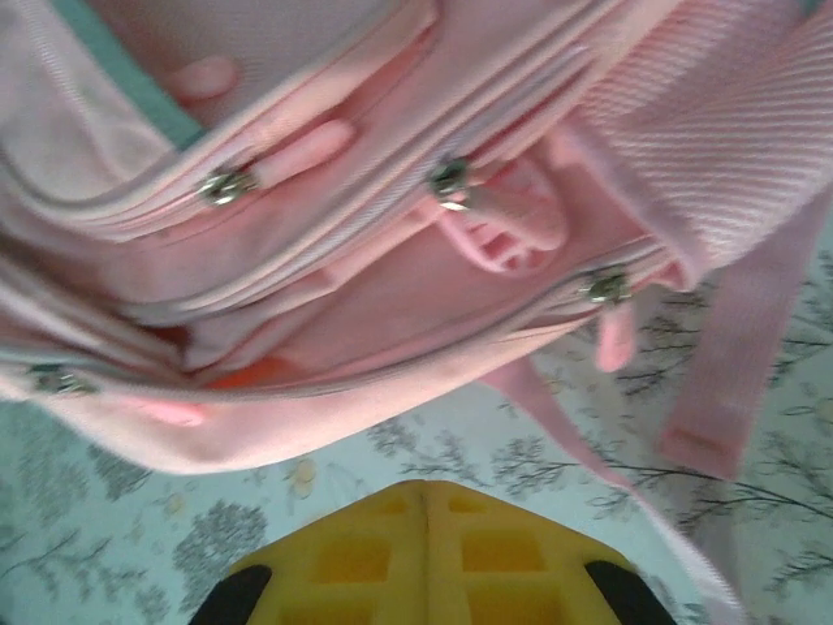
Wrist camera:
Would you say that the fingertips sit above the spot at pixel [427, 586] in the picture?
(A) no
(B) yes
(B)
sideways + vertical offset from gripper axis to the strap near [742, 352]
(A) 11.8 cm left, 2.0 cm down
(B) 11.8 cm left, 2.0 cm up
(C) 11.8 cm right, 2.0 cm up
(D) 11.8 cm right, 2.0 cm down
(D)
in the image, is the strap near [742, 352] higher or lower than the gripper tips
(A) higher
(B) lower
(A)
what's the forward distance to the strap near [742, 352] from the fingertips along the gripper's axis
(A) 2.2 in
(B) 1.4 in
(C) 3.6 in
(C)
